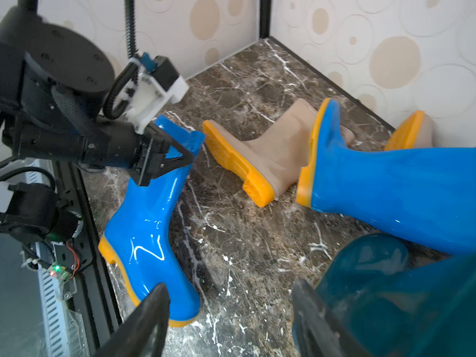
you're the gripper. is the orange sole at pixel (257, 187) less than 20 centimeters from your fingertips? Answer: no
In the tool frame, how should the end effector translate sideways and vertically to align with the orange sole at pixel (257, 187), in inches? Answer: right 2.1 inches; down 4.2 inches
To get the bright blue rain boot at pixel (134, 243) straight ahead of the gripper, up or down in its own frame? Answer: down
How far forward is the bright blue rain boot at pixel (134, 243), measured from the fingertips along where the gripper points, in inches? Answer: 7.4 inches
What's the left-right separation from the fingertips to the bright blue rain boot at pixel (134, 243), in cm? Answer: left 16.1 centimeters
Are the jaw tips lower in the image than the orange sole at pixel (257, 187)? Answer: yes
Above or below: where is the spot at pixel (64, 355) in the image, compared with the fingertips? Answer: below
